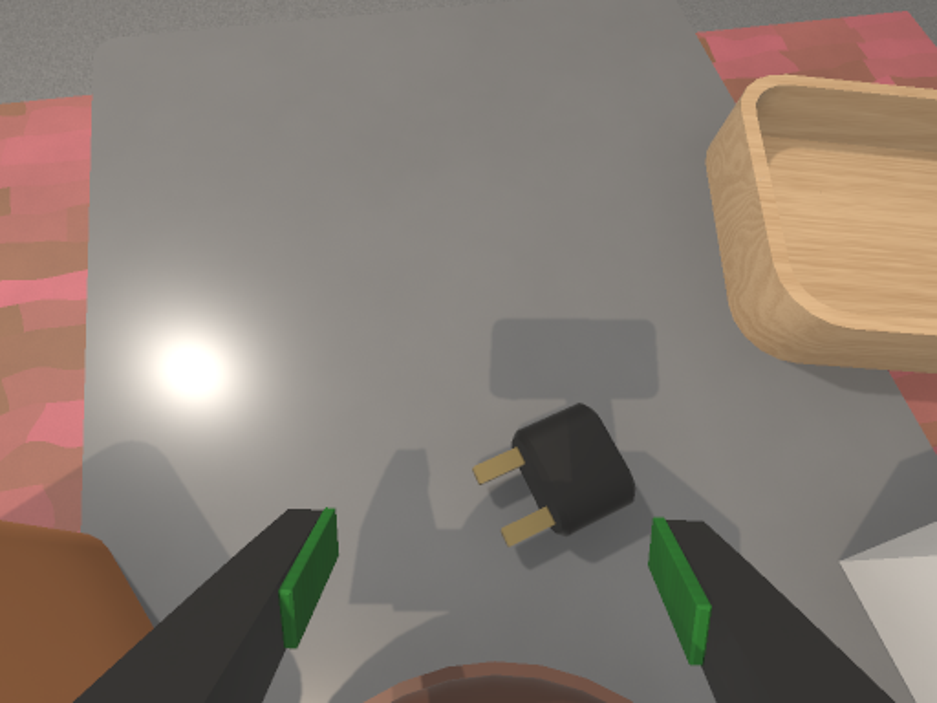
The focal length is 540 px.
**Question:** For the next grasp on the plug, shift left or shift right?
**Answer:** The lateral correction needed for the plug is to the right.

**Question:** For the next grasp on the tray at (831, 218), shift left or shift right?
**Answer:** The lateral correction needed for the tray at (831, 218) is to the right.

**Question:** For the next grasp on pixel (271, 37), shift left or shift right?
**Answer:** The lateral correction needed for pixel (271, 37) is to the left.

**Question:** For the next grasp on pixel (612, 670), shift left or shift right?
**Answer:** The lateral correction needed for pixel (612, 670) is to the right.

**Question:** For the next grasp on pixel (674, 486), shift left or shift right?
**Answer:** The lateral correction needed for pixel (674, 486) is to the right.

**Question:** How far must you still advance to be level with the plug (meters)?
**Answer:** The axial distance from the jaws to the plug is 0.060 m.

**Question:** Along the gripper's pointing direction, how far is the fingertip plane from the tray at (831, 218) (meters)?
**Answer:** Moving straight along its axis, the tool tip reaches the level of the tray at (831, 218) after 0.171 m.

